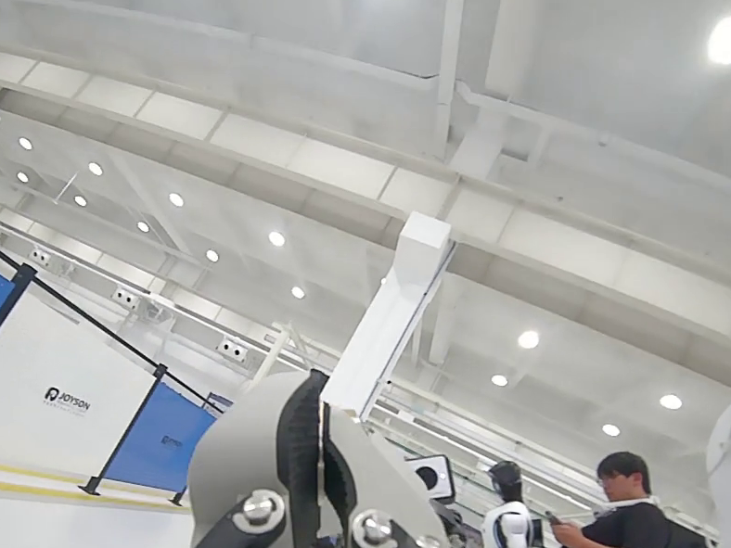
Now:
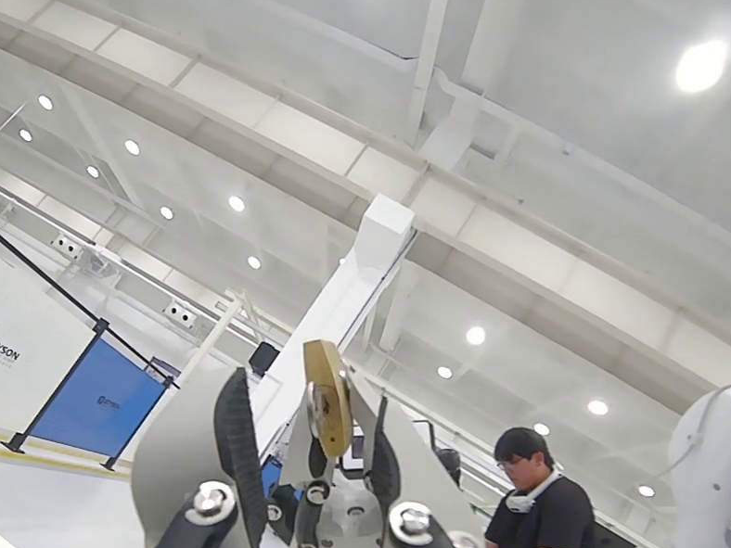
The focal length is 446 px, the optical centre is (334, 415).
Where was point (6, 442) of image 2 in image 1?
[83, 486]
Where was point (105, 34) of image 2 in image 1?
[142, 100]
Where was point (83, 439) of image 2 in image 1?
[151, 478]
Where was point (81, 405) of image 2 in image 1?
[147, 446]
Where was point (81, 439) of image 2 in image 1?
[149, 478]
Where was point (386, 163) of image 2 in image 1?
[417, 181]
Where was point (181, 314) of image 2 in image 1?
[233, 350]
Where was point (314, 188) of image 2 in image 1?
[348, 215]
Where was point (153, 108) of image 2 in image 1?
[192, 161]
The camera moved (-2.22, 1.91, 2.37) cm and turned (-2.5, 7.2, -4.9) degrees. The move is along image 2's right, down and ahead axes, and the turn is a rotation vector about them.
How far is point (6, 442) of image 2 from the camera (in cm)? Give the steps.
Match in image 1: (83, 486)
Lens distortion: too large to triangulate
Estimated depth ~ 308.0 cm
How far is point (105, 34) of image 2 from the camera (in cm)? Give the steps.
Match in image 1: (142, 100)
Lens distortion: too large to triangulate
Estimated depth ~ 429.7 cm
